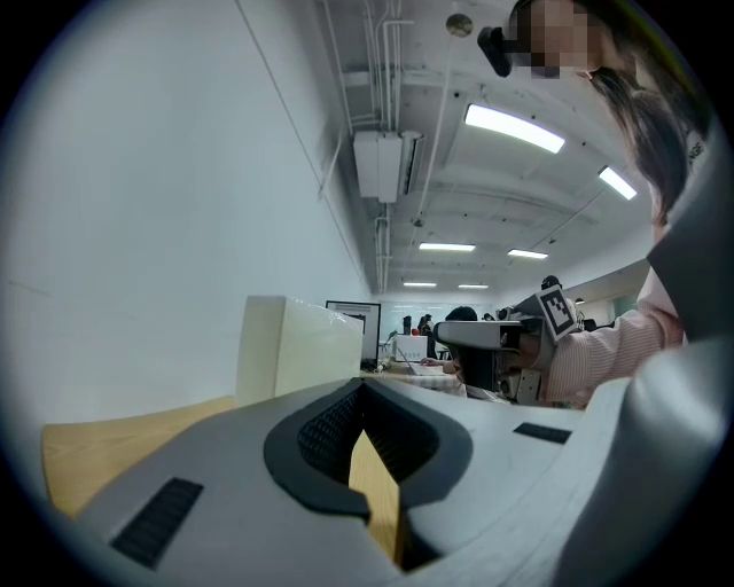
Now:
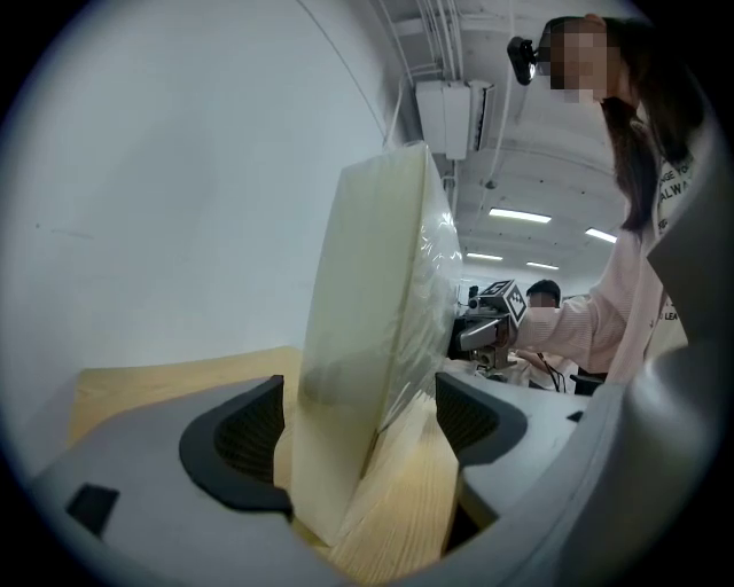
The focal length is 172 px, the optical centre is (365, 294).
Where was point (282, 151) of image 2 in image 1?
[219, 209]
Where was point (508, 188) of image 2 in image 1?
[435, 224]
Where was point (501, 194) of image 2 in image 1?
[429, 230]
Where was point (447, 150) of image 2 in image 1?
[380, 194]
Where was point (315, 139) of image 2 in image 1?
[251, 194]
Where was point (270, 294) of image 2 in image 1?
[207, 347]
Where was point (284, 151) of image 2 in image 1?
[221, 208]
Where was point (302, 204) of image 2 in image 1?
[236, 258]
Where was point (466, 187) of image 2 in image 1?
[397, 225]
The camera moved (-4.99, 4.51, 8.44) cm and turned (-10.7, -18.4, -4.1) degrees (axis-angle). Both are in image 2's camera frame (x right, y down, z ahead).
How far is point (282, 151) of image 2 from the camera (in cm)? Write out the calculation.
Match in image 1: (219, 209)
Lens distortion: too large to triangulate
Depth ~ 42.4 cm
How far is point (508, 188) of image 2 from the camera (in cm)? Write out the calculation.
Match in image 1: (435, 224)
Lens distortion: too large to triangulate
Depth ~ 247.1 cm
